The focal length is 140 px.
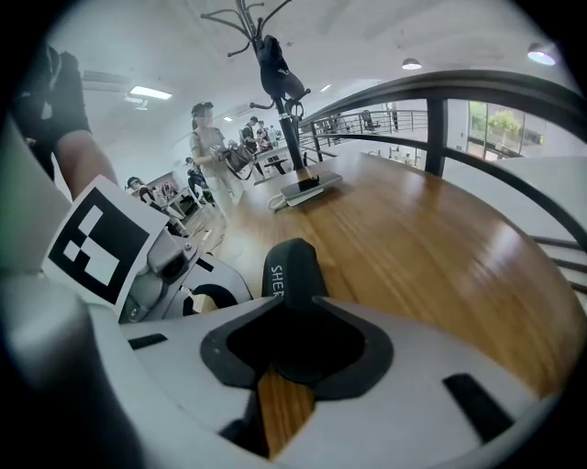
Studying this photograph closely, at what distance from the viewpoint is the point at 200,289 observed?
10.8cm

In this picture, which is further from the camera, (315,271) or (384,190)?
(384,190)

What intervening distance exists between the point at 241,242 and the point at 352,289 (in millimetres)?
250

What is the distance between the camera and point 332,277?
179 mm

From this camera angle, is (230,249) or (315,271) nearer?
(315,271)

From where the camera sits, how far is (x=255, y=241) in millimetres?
293

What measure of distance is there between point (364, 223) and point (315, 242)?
9.6cm

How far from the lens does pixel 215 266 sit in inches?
4.91

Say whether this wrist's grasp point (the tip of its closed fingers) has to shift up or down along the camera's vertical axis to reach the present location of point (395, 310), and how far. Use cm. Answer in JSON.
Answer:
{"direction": "down", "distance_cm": 3.6}

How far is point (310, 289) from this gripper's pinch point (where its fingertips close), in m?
0.026

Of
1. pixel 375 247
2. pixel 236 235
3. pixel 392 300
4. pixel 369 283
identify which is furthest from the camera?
pixel 236 235

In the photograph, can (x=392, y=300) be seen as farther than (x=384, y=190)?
No

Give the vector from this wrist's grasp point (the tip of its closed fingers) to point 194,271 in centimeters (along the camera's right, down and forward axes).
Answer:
(-8.5, -1.5, 0.1)

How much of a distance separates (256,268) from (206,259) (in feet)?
0.389

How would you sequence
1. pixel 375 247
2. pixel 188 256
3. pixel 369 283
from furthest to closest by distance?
pixel 375 247, pixel 369 283, pixel 188 256

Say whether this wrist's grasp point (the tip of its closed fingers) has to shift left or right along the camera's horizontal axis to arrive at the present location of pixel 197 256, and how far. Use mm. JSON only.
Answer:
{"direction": "left", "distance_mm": 85}

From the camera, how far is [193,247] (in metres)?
0.112

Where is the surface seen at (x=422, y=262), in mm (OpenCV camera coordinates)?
(173, 44, 146)

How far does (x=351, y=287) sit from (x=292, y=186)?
1.008ft

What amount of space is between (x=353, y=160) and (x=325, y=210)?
0.380m

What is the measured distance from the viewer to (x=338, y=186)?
37.5 centimetres

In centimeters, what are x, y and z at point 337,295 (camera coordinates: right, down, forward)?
(5.2, 8.0, 15.7)

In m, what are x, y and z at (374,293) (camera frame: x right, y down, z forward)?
(0.095, 0.076, 0.143)

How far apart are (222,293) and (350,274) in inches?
6.18

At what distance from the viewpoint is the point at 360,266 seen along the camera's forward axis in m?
0.178

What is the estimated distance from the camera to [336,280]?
0.567ft

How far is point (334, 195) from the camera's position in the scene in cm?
34.3
